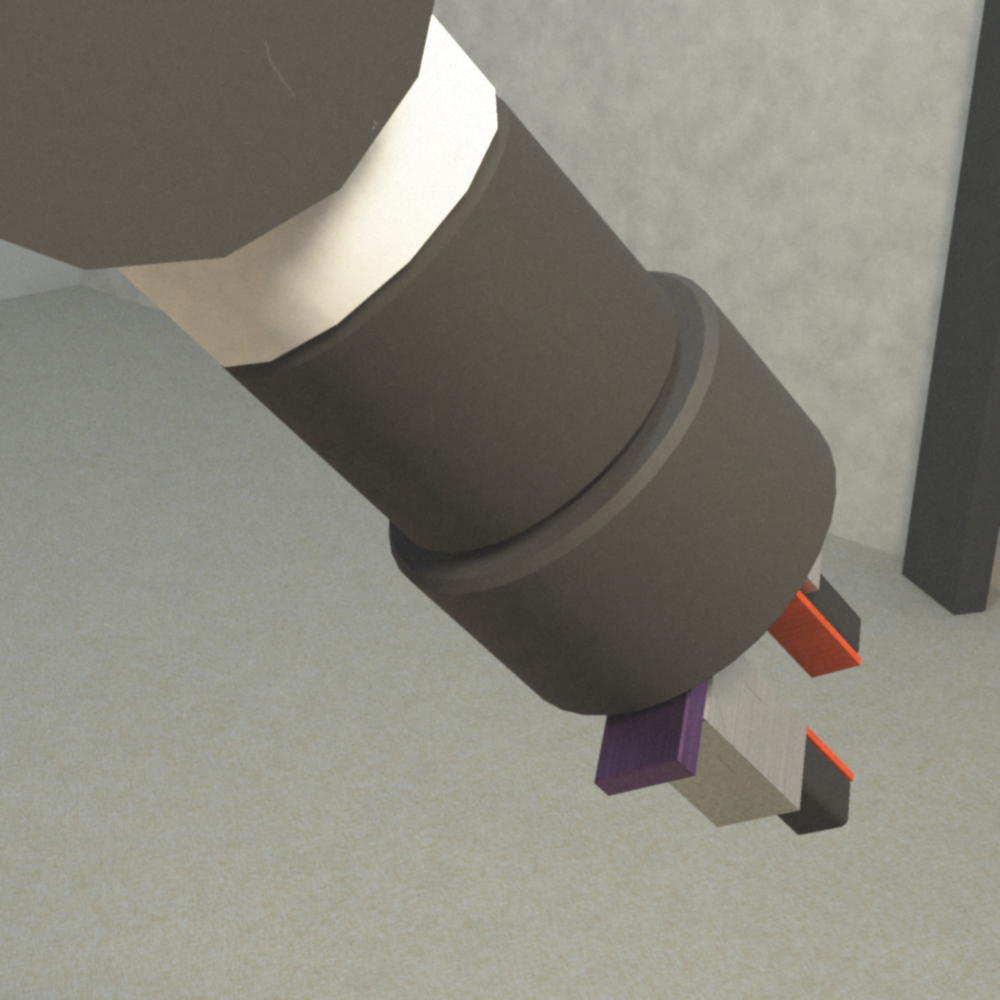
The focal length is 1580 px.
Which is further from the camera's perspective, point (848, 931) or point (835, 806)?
point (848, 931)

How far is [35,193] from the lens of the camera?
21.9 centimetres

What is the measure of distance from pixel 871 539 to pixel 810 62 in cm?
80.7

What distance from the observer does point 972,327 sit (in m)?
2.376

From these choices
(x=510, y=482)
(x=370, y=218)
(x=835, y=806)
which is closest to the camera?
(x=370, y=218)

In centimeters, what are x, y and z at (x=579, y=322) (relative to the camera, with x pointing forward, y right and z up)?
(27.8, 1.4, 3.1)

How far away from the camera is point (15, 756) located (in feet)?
6.633

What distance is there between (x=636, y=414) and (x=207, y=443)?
2.867m

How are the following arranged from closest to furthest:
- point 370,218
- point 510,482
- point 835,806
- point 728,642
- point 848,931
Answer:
point 370,218 → point 510,482 → point 728,642 → point 835,806 → point 848,931

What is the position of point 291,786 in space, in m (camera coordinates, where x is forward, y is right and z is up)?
(1.980, -0.261, -0.359)

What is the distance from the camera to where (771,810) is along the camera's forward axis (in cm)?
33.4

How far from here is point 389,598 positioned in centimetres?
248.3

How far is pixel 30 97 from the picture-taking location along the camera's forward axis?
0.702ft

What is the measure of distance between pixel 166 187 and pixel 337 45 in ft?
0.107

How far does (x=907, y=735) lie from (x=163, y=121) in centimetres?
205.1

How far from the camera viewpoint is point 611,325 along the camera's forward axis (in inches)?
11.14

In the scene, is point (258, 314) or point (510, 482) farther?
point (510, 482)

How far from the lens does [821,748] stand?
0.355 metres

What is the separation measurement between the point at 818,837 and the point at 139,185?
180.5cm

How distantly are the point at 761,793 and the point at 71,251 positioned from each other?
0.184 m

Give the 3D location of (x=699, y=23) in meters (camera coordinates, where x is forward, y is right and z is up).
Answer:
(2.688, 0.339, 0.810)

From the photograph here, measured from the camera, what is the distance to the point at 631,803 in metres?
1.971
